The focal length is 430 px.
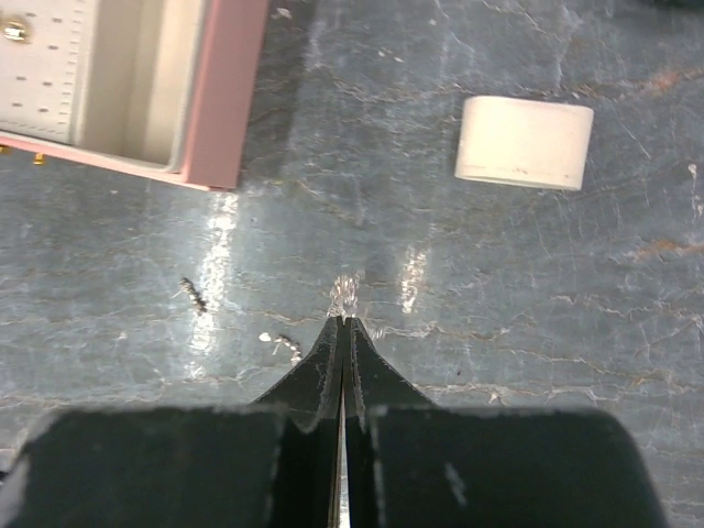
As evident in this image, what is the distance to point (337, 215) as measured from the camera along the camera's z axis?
27.4 cm

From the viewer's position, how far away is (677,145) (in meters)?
0.260

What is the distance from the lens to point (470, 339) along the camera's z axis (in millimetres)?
282

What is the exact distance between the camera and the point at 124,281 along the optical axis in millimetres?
286

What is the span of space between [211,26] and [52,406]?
0.914ft

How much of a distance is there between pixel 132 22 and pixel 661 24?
0.963 feet

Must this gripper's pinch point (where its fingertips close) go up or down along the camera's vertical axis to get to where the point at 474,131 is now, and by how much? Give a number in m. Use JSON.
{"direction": "up", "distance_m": 0.094}

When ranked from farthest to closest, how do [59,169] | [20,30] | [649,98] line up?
[59,169], [649,98], [20,30]

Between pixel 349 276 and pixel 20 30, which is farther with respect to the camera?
pixel 349 276

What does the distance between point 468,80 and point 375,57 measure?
5.8cm

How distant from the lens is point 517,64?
0.844 ft

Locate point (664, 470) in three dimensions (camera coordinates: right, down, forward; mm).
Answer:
(214, 139, 289)

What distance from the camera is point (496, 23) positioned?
25.4cm

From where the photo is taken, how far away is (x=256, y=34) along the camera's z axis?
248 mm

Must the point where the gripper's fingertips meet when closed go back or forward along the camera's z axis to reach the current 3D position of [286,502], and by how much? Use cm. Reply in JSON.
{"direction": "back", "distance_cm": 10.9}

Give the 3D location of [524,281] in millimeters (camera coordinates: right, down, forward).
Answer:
(112, 10, 275)

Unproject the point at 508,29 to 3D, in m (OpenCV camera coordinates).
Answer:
(0.095, -0.141, 0.255)

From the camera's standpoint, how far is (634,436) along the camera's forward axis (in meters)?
0.287

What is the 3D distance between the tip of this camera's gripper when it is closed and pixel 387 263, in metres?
0.133

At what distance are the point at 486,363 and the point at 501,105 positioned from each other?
0.161 metres

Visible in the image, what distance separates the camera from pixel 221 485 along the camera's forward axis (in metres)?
0.030

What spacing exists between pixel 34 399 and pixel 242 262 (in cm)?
18.3

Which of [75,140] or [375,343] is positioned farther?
[375,343]

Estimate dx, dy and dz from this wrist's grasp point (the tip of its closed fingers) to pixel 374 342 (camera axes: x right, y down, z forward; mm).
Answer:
(18, 31, 136)

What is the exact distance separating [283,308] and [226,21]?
167 mm

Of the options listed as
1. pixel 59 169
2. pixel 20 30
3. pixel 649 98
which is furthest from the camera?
pixel 59 169

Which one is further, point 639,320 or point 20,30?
point 639,320
